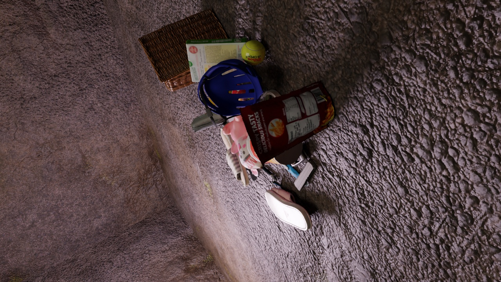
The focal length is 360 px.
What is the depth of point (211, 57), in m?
1.024
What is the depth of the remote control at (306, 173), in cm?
104.1
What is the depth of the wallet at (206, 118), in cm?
137.2
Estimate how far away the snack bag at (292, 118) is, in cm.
79.8
